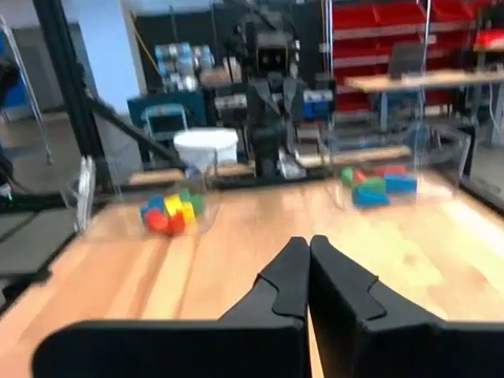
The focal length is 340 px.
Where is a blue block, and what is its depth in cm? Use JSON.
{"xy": [402, 184], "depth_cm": 64.5}
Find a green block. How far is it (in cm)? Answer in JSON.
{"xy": [345, 173], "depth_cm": 69.2}
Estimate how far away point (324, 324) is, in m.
0.081
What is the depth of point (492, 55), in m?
3.486
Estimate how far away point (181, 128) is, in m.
2.691
